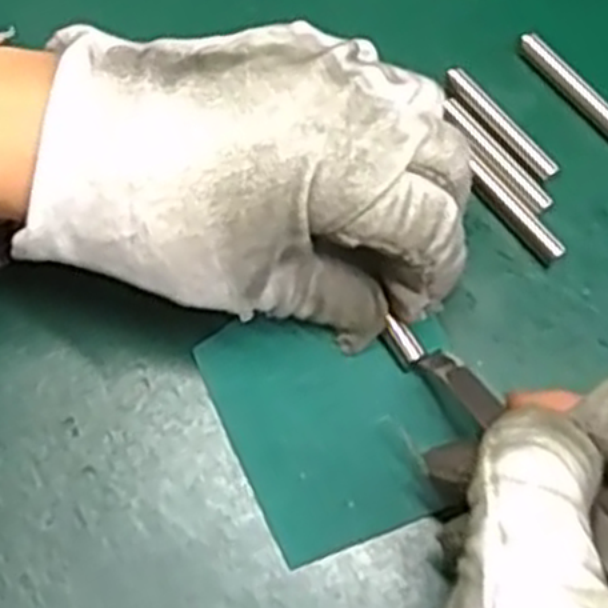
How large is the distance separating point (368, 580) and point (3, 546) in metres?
0.095

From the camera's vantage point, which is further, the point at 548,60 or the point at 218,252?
the point at 548,60

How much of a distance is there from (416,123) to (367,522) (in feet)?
0.347

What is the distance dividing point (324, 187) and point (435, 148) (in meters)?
0.039

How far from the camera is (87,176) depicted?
0.241 meters

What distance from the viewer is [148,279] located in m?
0.258

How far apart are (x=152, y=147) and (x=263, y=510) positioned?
103 millimetres

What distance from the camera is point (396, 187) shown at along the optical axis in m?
0.250

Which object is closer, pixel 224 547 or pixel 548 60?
pixel 224 547

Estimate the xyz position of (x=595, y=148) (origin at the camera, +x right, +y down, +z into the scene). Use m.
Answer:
(0.093, -0.049, 0.319)

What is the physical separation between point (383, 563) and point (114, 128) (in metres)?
0.131

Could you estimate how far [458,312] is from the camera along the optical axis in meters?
0.299

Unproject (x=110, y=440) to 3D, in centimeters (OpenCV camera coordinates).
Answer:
(-5.2, 3.6, 29.1)

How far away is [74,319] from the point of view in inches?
11.94

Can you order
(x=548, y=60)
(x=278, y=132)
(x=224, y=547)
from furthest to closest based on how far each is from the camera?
(x=548, y=60) → (x=224, y=547) → (x=278, y=132)

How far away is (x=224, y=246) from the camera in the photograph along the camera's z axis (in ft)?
0.821

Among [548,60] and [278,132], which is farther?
[548,60]

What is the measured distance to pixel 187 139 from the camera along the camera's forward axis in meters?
0.242

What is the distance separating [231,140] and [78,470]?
4.09 inches

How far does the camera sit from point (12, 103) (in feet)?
0.817

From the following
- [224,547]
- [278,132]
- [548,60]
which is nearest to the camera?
[278,132]

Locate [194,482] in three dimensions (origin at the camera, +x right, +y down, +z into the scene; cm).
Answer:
(-2.9, 4.7, 28.7)

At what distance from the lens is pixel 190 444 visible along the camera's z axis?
29.0 centimetres
